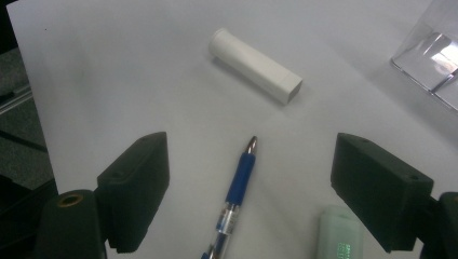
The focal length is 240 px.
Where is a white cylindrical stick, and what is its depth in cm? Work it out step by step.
Position in the image: (255, 65)
Edge pixels: (245, 78), (262, 53)
Size in pixels = √((262 - 245)² + (78 - 53)²) = 30 px
Real size ≈ 2.5 cm
Depth = focal length · real size / size in pixels = 240 · 2.5 / 30 = 20.0 cm
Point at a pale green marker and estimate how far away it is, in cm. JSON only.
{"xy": [338, 235], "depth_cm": 14.1}
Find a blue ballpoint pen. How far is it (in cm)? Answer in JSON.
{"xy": [238, 187], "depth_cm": 16.6}
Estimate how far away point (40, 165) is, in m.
0.954
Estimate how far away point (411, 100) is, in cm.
18.9
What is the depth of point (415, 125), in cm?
17.9
